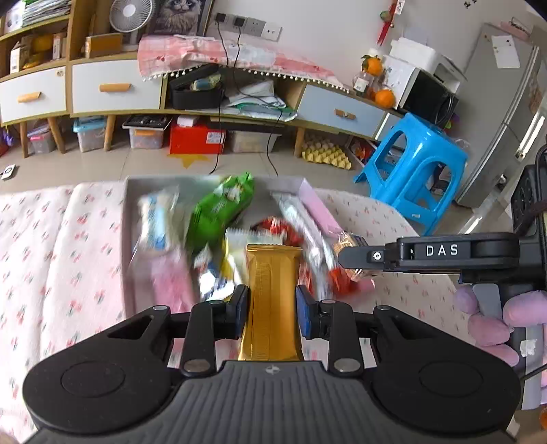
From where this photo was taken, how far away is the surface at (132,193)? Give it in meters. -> 0.262 meters
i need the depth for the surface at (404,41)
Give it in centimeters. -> 89.9 centimeters
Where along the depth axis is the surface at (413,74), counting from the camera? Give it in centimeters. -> 89.9 centimeters
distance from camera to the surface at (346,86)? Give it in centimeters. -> 97.1 centimeters
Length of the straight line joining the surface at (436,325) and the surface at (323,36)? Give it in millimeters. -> 1279 millimeters
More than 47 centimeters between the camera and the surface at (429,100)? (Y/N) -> Y
